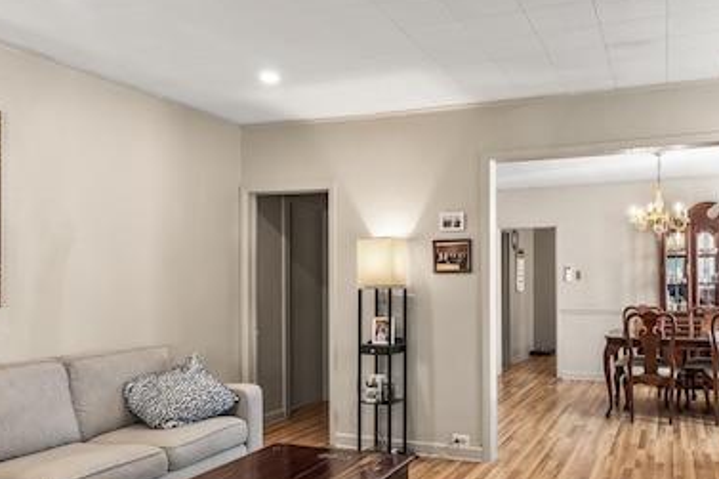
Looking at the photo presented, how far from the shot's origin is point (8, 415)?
324 cm

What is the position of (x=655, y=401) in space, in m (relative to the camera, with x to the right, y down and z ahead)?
(3.14, 1.72, 6.18)

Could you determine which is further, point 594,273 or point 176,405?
point 594,273

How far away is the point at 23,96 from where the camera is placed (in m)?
3.76

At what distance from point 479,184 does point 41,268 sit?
9.20ft

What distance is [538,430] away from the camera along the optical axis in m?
5.23

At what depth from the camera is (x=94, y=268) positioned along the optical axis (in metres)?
4.10

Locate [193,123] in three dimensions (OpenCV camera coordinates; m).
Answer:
(-1.22, -0.86, 4.92)

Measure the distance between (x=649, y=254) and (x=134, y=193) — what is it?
5.96 meters

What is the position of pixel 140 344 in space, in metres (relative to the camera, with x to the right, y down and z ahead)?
(-1.45, 0.71, 4.35)

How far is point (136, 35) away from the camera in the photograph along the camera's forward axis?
3475 mm

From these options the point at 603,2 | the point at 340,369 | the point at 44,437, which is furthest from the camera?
the point at 340,369

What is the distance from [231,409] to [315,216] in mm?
2890

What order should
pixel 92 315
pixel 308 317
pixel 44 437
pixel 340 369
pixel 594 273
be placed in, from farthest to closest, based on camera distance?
pixel 594 273
pixel 308 317
pixel 340 369
pixel 92 315
pixel 44 437

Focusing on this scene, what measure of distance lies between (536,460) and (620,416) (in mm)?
1767

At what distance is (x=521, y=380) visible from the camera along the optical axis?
7.82 metres

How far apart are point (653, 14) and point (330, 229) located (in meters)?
2.83

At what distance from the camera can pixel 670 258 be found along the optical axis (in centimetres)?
722

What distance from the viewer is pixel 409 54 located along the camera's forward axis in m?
3.58

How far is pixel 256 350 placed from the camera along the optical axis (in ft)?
17.6

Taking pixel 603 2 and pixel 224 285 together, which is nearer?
pixel 603 2

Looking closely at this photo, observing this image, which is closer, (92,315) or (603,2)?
(603,2)

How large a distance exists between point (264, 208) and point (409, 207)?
1.56 metres
